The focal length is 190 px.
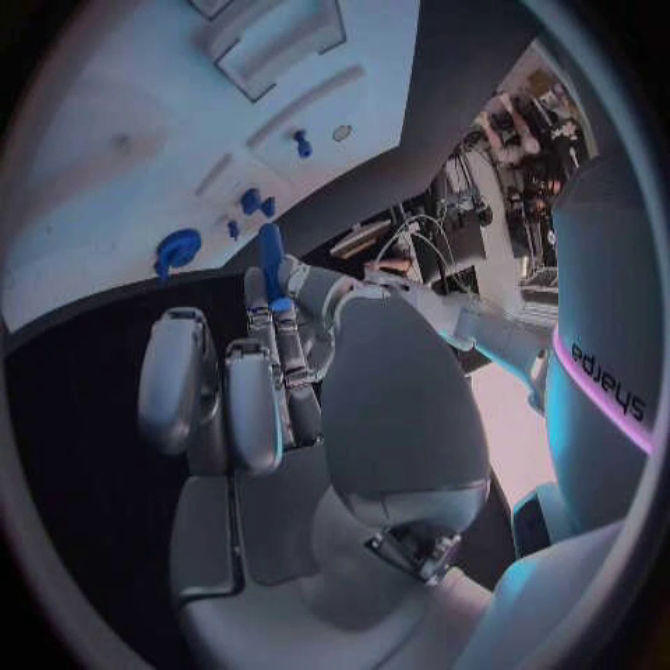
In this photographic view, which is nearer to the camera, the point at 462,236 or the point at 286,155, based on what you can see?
the point at 286,155

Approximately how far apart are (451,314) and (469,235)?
127.9 centimetres

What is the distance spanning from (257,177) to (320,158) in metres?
0.079

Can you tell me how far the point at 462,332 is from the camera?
0.408 metres

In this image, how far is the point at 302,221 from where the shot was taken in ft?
1.246

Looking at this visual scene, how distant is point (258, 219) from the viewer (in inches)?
10.61

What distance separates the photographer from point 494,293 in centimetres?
233.0

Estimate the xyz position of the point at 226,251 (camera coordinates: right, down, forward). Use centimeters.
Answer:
(-19.6, -12.6, 31.4)

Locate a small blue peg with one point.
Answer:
(271, 257)

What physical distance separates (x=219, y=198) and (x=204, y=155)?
0.210 feet

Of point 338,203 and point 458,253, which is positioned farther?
point 458,253

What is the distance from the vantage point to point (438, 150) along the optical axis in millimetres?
268

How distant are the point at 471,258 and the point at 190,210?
172.1cm

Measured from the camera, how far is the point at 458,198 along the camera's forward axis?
109.2cm

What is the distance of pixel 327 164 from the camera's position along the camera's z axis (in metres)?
0.210

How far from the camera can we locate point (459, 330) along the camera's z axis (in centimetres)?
41.1

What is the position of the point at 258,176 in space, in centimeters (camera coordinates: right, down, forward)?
(-7.8, -13.9, 17.0)

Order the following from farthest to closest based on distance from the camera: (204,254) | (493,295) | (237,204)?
1. (493,295)
2. (204,254)
3. (237,204)
